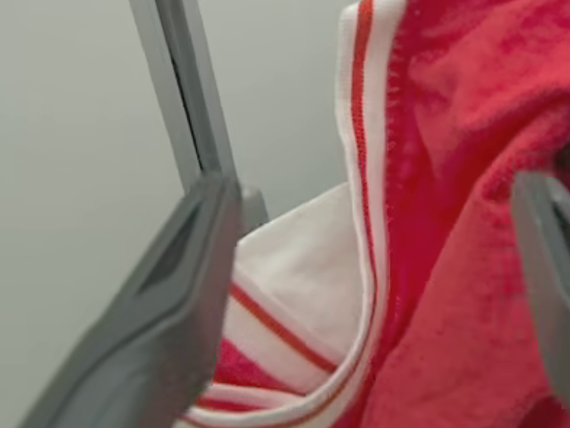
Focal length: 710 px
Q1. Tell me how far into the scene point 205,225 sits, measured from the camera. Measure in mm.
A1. 98 mm

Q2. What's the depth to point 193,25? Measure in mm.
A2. 675 mm

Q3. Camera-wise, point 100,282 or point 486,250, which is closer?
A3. point 486,250

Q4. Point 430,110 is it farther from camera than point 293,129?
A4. no

